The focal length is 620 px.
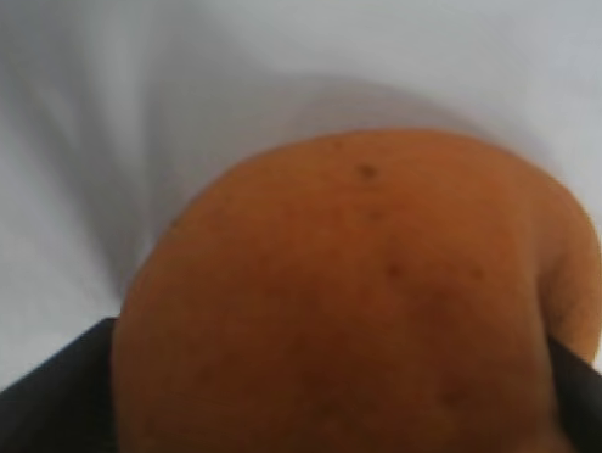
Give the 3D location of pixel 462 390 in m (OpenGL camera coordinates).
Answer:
(0.021, -0.022, -0.083)

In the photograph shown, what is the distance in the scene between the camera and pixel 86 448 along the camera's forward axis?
0.252 feet

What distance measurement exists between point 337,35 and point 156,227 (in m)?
0.06

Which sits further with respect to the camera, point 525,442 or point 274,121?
point 274,121

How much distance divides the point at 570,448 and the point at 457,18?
7.6 centimetres

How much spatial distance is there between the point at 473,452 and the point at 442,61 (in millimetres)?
72

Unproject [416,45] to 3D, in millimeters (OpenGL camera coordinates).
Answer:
(22, 35, -118)

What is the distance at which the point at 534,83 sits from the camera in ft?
0.39

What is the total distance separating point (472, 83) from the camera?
119 mm

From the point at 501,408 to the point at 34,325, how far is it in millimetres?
110

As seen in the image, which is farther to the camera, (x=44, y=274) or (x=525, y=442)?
(x=44, y=274)

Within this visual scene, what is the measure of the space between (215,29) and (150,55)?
0.01 meters

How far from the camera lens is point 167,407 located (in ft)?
0.29

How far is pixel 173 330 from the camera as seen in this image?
3.62 inches

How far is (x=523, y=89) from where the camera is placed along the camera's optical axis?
0.388 ft

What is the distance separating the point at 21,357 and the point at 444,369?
0.362 feet

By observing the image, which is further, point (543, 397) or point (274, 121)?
point (274, 121)

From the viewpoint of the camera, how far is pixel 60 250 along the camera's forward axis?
0.467 ft

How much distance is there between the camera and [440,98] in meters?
0.12

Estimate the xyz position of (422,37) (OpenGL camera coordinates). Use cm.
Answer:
(2.3, 3.6, -11.7)

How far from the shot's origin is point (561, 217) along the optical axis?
11.8 centimetres
